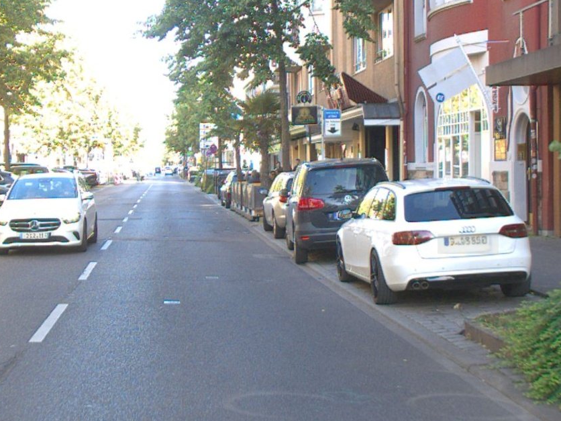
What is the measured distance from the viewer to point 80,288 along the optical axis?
14.4 metres

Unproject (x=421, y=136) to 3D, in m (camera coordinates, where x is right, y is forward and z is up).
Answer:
(4.11, 32.17, 2.08)

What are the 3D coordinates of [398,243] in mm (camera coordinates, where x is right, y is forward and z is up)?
(1350, 12525, -354)

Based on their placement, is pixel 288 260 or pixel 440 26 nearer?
pixel 288 260

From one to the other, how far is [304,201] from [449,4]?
9609 millimetres

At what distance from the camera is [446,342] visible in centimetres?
1013

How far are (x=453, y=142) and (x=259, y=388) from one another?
21184mm

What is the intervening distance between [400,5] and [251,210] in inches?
298

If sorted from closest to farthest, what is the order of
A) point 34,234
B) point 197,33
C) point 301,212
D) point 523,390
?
1. point 523,390
2. point 301,212
3. point 34,234
4. point 197,33

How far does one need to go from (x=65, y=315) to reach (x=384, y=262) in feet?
12.3

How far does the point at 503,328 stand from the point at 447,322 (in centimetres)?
185

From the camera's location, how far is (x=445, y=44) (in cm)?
2658

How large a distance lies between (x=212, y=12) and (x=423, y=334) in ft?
66.4

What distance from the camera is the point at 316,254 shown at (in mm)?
19914

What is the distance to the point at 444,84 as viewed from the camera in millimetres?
24229

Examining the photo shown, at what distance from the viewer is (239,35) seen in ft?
99.6

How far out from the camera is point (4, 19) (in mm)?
38051

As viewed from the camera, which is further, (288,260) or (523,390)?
(288,260)

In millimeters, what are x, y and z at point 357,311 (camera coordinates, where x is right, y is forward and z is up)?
(845, 12102, -1069)

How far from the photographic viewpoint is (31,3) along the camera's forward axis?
36.8m

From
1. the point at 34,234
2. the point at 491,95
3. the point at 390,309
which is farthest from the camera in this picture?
the point at 491,95

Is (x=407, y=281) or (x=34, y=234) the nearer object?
(x=407, y=281)

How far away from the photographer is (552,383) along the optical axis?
25.3 ft
